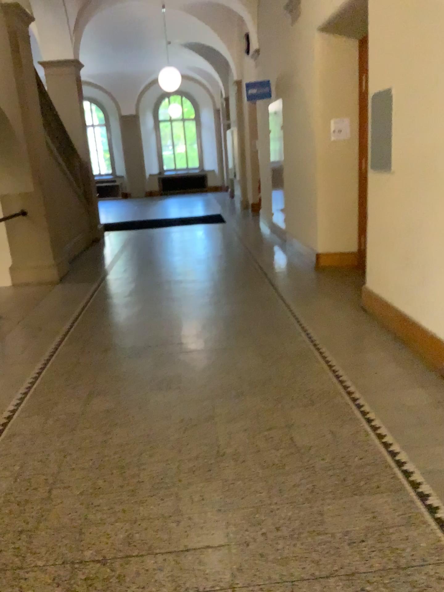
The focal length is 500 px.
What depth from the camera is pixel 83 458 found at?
2545 millimetres

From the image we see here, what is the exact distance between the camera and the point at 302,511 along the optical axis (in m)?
2.07

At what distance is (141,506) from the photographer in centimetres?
216

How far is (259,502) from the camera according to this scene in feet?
7.02

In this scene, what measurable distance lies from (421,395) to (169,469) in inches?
61.4

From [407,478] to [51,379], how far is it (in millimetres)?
2425

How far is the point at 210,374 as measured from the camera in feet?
11.2

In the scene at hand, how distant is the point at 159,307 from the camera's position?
493cm

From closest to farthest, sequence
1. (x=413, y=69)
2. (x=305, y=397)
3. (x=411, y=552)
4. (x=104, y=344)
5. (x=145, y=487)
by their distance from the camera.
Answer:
(x=411, y=552) < (x=145, y=487) < (x=305, y=397) < (x=413, y=69) < (x=104, y=344)

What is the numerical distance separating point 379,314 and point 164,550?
2833mm

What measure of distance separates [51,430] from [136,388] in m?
0.63

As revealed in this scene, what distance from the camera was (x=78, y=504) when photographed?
220cm

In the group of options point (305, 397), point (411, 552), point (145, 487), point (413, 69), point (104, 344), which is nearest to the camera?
point (411, 552)

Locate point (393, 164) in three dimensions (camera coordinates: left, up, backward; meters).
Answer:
(-1.27, 0.93, -3.68)

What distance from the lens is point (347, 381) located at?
3.16 m

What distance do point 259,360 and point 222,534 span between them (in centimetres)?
171

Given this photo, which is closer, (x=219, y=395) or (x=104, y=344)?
(x=219, y=395)

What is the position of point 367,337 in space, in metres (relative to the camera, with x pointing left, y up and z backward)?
(-1.14, -0.38, -3.88)

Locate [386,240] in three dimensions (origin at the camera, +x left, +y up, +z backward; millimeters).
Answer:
(-1316, 390, -3963)

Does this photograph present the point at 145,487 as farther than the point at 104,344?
No

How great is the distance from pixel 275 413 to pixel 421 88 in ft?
7.33

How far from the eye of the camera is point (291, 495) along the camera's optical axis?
217 cm
